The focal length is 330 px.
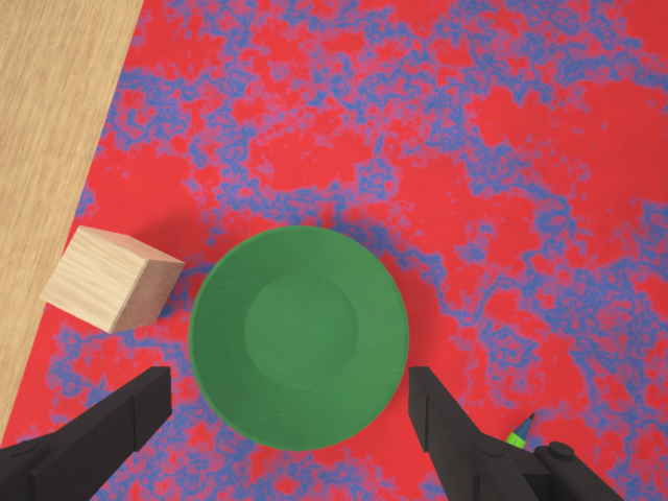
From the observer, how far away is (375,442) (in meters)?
0.24

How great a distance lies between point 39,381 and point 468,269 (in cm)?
34.6

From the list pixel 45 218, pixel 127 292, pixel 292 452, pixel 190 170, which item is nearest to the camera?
pixel 127 292

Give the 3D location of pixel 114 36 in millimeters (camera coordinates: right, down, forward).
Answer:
(-879, -858, 1301)

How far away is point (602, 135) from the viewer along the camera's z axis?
0.27 m

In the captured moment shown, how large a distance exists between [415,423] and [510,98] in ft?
0.89

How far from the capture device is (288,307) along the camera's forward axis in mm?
251

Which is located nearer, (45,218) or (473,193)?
(473,193)

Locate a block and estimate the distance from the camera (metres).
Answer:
(112, 280), 0.207 metres

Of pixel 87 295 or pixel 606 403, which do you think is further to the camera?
pixel 606 403

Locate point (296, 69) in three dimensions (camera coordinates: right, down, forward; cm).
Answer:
(-3.1, -15.2, 27.3)

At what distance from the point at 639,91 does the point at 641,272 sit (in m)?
0.15

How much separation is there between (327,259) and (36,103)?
166.3 cm

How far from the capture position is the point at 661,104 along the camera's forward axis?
0.27m

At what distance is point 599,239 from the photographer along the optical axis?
0.842 feet

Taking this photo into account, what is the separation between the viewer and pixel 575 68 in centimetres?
27.0

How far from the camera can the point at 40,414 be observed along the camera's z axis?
250 millimetres

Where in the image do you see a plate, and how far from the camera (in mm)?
(299, 338), 249 mm

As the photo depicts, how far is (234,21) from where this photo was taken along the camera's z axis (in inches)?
10.94
